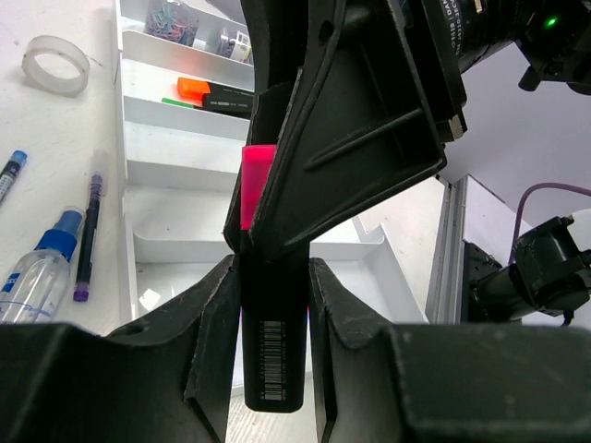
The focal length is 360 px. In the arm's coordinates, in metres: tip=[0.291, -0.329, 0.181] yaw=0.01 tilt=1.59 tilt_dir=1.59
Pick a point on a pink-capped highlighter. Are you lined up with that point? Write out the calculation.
Pink-capped highlighter: at (273, 369)
Where the gripper would land, going straight down: (275, 265)
Error right in the image: about 0.009 m
Error up in the image: about -0.036 m
Image right, in the arm's axes = (cos(yaw), sin(yaw)) = (cos(0.01), sin(0.01)) = (1.000, 0.010)
Image up, in the arm's axes = (-sin(yaw), cos(yaw)) = (-0.010, 1.000)
Move = error right * image right + error up * image up = 0.009 * (1.000, 0.010) + (-0.036) * (-0.010, 1.000) = (0.009, -0.036) m
Goal = tip + move = (0.291, -0.329) + (0.009, -0.036) = (0.300, -0.365) m
Distance to move = sqrt(0.009^2 + (-0.036)^2) = 0.037 m
Lined up (within 0.02 m)? 0.037 >= 0.02, so no
